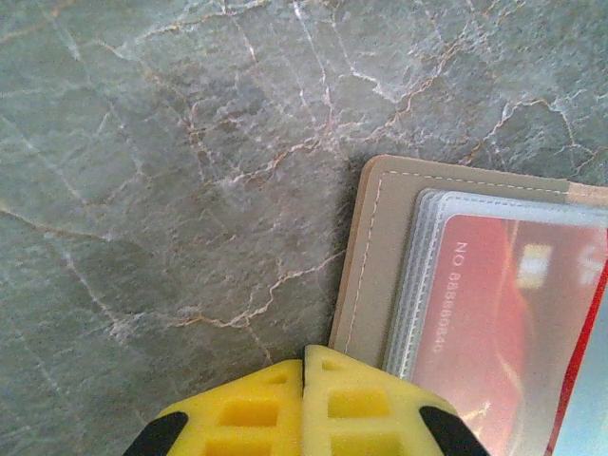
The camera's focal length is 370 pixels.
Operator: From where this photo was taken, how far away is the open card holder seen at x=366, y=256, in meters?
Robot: 0.084 meters.
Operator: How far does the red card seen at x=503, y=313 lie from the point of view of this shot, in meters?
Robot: 0.091 meters.
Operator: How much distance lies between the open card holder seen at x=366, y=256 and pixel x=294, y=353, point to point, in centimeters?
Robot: 3.1 centimeters.
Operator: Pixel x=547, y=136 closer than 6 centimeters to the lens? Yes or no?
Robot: No.
